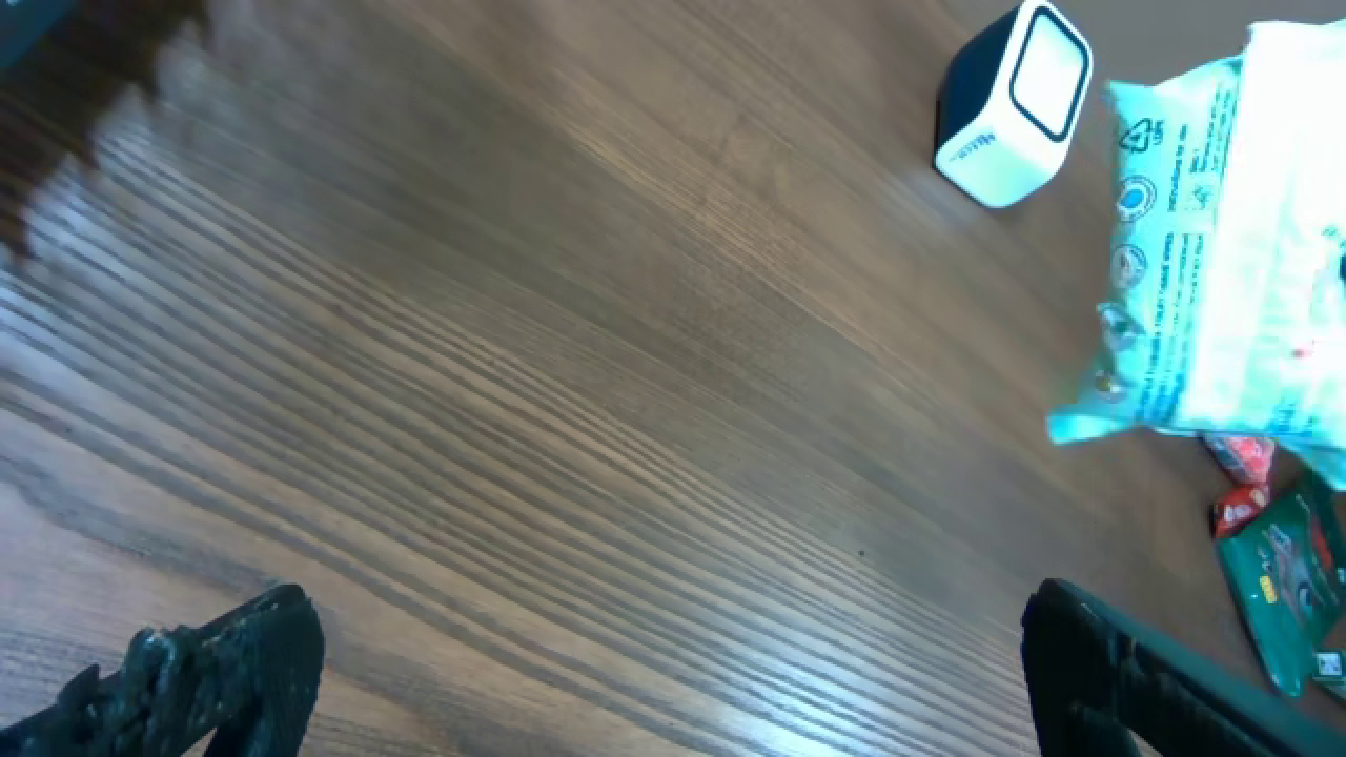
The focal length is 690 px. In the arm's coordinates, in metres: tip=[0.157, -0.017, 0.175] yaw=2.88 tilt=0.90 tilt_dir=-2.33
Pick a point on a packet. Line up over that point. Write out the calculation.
Packet: pixel (1208, 232)
Where the gripper would land: (401, 603)
Gap right in the picture ≈ 0.142 m
Gap up in the picture ≈ 0.092 m
Picture right, in the arm's axes = (cos(yaw), sin(yaw)) = (cos(2.88), sin(2.88)) = (-0.966, 0.259)
Picture up, in the arm's axes = (-sin(yaw), cos(yaw)) = (-0.259, -0.966)
Move = gap right × picture right + gap up × picture up = 0.142 × (-0.966, 0.259) + 0.092 × (-0.259, -0.966) = (-0.161, -0.052) m
Target = tip + move = (0.157, -0.017) + (-0.161, -0.052) = (-0.004, -0.069) m
Distance to move = √((-0.161)² + (-0.052)²) = 0.169 m
Lined up already (within 0.02 m)? 0.169 ≥ 0.02, so no
